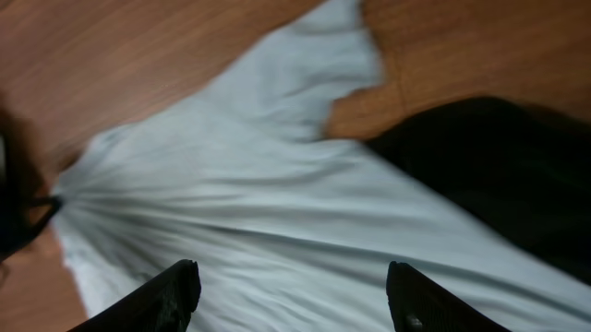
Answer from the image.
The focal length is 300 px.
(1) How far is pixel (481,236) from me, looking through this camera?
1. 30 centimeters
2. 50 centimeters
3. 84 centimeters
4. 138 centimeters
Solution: 1
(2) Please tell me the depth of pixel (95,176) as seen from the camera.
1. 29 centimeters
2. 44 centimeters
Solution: 2
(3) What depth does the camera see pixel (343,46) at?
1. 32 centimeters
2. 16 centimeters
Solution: 1
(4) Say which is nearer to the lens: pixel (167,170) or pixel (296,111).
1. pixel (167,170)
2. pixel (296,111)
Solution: 2
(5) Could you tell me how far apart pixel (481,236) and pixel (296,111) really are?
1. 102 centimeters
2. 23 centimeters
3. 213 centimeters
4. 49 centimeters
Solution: 2
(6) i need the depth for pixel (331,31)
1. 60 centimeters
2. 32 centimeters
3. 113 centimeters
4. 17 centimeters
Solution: 2
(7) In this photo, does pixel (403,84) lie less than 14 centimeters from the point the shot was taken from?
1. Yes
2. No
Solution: 2
